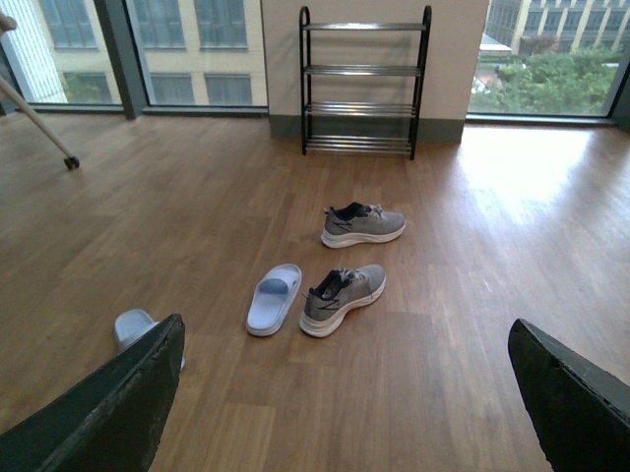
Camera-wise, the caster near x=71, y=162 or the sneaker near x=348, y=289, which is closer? The sneaker.
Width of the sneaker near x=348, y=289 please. 8.2 centimeters.
